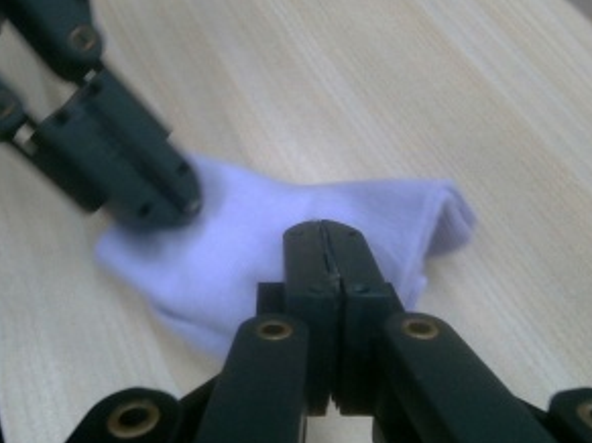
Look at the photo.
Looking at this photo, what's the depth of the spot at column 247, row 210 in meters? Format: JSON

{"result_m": 0.111}

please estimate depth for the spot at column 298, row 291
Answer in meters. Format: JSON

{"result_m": 0.072}

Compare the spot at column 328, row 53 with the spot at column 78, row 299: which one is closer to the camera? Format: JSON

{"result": "spot at column 78, row 299"}

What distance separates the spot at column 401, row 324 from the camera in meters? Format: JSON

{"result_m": 0.067}

